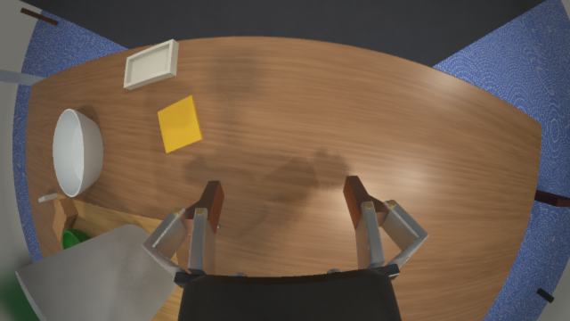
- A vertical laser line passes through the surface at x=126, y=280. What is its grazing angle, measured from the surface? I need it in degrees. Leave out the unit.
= 2
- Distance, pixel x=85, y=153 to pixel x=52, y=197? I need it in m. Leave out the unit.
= 0.235
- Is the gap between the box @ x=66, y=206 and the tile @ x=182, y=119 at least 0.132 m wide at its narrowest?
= Yes
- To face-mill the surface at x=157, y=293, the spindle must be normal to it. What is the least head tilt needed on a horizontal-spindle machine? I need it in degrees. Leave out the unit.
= 2
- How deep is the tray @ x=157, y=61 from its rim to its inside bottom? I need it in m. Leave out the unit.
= 0.008
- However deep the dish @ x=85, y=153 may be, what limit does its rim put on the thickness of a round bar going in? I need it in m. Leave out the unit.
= 0.115
